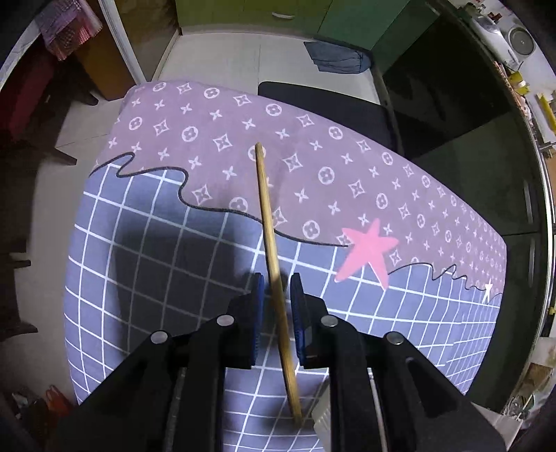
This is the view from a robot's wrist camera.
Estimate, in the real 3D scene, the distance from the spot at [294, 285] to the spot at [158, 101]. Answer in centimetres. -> Somewhere around 17.4 centimetres.
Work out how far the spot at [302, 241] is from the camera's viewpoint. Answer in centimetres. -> Maybe 14.4 centimetres.
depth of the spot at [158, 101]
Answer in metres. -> The camera is 0.135 metres from the spot at [158, 101].
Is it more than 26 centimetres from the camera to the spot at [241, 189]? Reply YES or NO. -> NO
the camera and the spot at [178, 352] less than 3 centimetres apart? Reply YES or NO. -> NO
